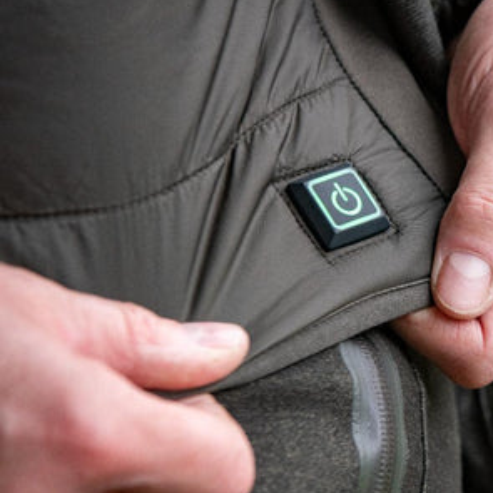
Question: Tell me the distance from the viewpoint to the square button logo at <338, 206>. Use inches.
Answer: 18.5in

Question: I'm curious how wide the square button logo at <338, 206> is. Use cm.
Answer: 2.6cm

